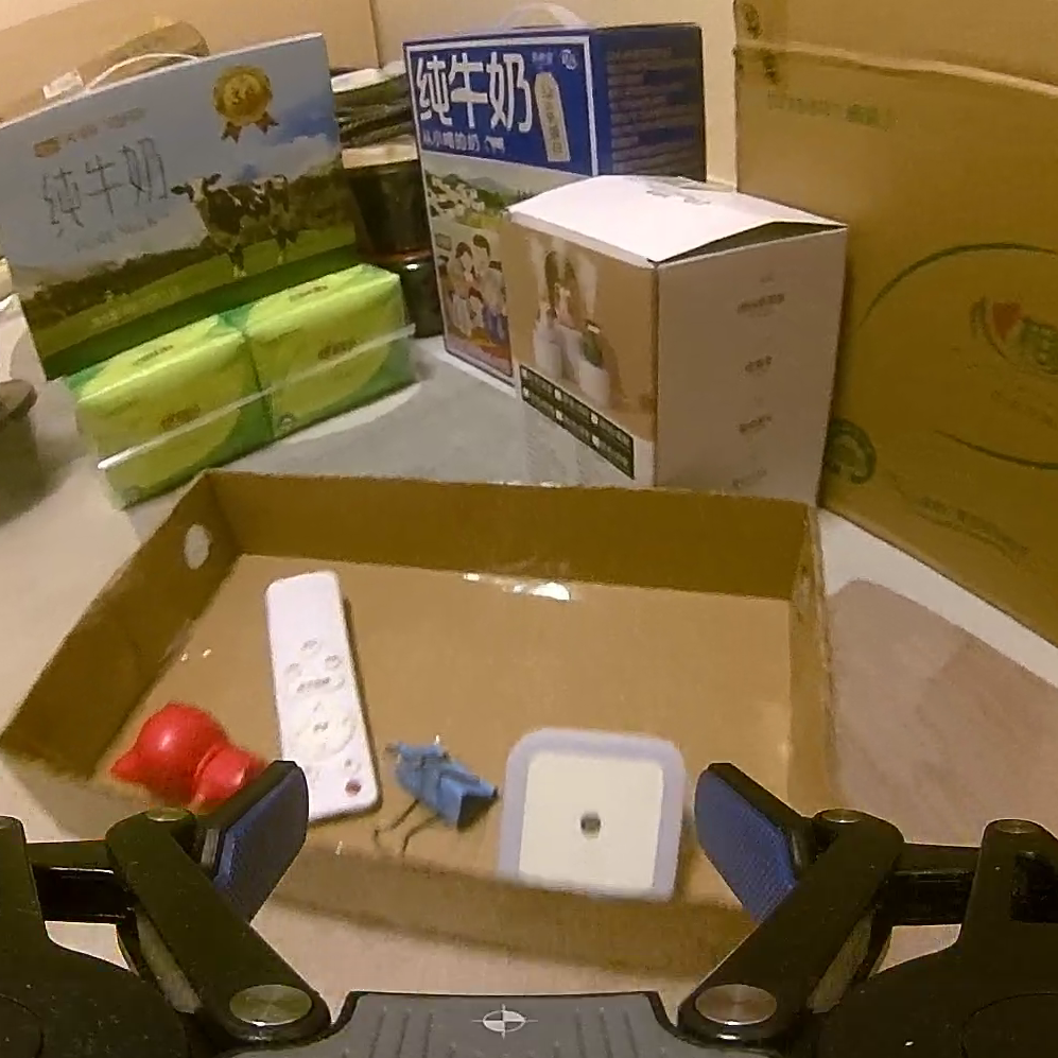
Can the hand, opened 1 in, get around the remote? no
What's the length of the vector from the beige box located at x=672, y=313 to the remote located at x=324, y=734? 9.4 in
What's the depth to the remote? 13.5 in
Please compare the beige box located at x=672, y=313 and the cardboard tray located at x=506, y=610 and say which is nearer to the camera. the beige box
